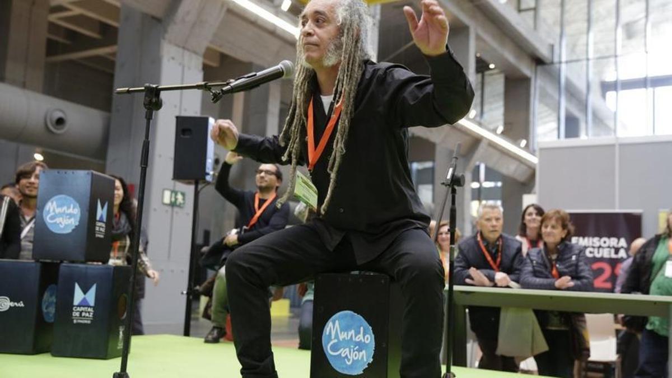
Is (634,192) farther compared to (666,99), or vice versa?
(666,99)

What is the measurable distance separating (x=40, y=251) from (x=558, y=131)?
1425 cm

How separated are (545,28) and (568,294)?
1425cm

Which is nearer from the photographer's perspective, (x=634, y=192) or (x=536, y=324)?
(x=536, y=324)

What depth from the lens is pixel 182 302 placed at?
26.2 feet

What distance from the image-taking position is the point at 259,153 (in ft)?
8.28

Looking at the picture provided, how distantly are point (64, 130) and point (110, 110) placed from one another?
10961 millimetres

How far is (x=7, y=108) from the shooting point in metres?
7.74

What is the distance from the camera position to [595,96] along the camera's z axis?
50.3 ft

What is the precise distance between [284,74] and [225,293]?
253 cm

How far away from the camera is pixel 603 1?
1567cm

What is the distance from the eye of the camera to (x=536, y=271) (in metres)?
4.36

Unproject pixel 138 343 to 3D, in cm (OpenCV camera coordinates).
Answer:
(-126, 98, 423)

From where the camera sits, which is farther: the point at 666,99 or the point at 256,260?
the point at 666,99

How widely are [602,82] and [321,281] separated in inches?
576

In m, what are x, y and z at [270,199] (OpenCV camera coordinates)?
(-0.48, 0.07, 4.87)

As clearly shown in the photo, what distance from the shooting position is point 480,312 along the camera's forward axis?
4.45 metres

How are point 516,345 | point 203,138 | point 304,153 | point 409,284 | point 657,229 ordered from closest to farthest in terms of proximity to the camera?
point 409,284 < point 304,153 < point 516,345 < point 203,138 < point 657,229

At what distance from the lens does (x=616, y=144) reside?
275 inches

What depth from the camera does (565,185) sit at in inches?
287

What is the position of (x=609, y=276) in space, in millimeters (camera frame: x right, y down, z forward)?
(2601, 836, 6289)

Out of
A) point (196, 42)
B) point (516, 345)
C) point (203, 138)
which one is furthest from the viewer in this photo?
point (196, 42)

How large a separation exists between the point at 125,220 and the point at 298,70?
8.57ft
